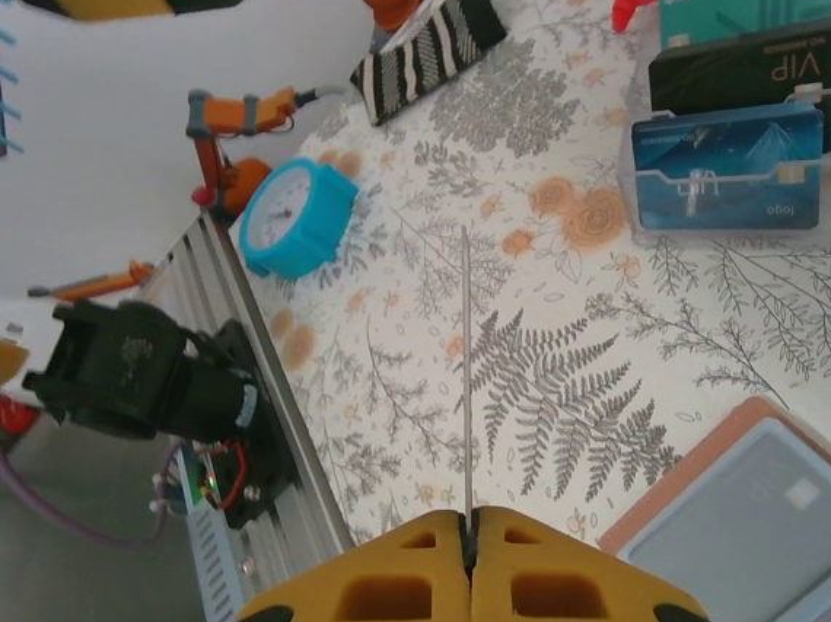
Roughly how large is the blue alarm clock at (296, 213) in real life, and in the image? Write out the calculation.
Real size ≈ 10.4 cm
Opposite edges: (274, 275), (315, 164)
Apparent size = √((315 − 274)² + (275 − 164)²) = 118 px
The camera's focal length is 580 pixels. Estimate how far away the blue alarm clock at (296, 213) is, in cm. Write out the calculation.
Distance from the camera = focal length × real size / apparent size = 580 × 10.4 / 118 = 51.1 cm
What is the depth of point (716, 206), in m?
0.294
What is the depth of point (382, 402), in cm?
40.2
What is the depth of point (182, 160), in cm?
64.3
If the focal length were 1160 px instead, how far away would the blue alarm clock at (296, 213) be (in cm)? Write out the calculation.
Distance from the camera = focal length × real size / apparent size = 1160 × 10.4 / 118 = 102.2 cm
